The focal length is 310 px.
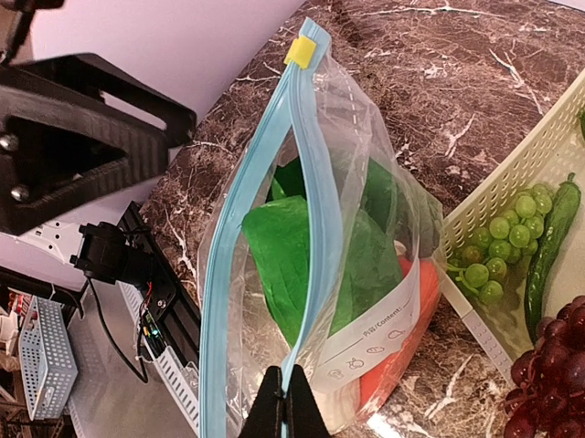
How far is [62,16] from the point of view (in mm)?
377

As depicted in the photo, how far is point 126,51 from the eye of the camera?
1.589 feet

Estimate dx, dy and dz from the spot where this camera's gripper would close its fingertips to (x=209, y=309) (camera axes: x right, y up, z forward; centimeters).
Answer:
(-4.1, 0.3, 6.8)

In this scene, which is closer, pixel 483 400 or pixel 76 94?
pixel 76 94

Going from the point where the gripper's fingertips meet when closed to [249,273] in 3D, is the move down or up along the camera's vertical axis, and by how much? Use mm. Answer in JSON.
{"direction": "up", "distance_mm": 23}

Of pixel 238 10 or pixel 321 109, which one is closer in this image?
pixel 321 109

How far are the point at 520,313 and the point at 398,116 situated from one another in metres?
0.270

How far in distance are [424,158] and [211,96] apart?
0.489 m

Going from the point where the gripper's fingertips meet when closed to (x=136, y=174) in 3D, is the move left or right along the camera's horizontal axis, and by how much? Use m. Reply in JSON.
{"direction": "left", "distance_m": 0.053}

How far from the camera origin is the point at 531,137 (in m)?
0.192

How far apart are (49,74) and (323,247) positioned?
14.4 centimetres

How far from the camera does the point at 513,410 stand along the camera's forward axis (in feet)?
0.407

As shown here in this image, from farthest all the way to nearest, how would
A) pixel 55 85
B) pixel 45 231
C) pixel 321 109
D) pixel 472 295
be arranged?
pixel 45 231 > pixel 472 295 > pixel 321 109 > pixel 55 85

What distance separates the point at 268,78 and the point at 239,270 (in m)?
0.479

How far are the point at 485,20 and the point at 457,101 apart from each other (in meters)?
0.181

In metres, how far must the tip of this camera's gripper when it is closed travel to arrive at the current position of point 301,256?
0.062

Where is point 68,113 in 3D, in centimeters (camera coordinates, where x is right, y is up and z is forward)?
(-7.3, 3.6, 8.5)

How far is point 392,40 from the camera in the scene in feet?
1.380

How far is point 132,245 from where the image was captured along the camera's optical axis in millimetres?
565

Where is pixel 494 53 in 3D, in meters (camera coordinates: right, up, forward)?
(0.285, 0.225, 0.315)

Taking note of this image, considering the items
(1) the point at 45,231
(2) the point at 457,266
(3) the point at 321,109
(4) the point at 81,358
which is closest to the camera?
(3) the point at 321,109

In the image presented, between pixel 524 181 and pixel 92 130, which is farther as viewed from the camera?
pixel 524 181

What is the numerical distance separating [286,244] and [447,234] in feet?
0.472

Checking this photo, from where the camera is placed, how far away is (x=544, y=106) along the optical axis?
0.260 m

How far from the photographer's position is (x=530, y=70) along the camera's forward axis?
28.0cm

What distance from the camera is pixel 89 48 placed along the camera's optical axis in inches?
17.26

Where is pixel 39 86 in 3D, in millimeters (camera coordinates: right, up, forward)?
(-86, 47, 80)
